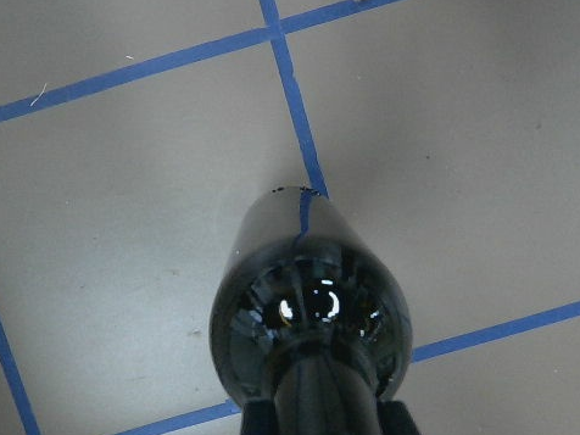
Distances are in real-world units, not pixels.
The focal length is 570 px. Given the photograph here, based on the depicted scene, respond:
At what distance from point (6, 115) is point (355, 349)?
0.312 meters

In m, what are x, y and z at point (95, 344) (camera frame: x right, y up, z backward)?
(-0.136, -0.089, -0.393)

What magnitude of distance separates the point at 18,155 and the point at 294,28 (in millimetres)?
202

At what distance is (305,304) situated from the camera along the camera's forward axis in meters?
0.181

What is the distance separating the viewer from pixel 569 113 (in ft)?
1.255

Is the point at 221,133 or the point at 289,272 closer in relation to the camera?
the point at 289,272

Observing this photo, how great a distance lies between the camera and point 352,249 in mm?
202

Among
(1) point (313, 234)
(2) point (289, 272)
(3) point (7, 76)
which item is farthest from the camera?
(3) point (7, 76)

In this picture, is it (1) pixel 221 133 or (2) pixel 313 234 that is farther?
(1) pixel 221 133

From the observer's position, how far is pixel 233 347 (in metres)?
0.191

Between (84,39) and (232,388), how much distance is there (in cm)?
27.5

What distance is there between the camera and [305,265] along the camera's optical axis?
19.0 centimetres

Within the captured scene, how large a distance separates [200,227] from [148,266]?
4.5cm

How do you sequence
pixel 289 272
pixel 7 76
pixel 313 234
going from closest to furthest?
pixel 289 272 → pixel 313 234 → pixel 7 76

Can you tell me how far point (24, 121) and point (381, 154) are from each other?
24.0 centimetres

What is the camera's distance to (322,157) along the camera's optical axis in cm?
38.3

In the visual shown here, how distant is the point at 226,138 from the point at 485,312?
0.708 ft

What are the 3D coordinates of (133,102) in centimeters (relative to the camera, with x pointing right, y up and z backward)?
(-10.4, 7.6, -37.7)

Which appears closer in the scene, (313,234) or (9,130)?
(313,234)

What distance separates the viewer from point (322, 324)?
17.6cm

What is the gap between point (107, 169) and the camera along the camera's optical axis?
38.1 cm

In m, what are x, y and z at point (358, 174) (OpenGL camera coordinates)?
(0.046, 0.029, -0.384)

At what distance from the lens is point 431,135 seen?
1.255ft
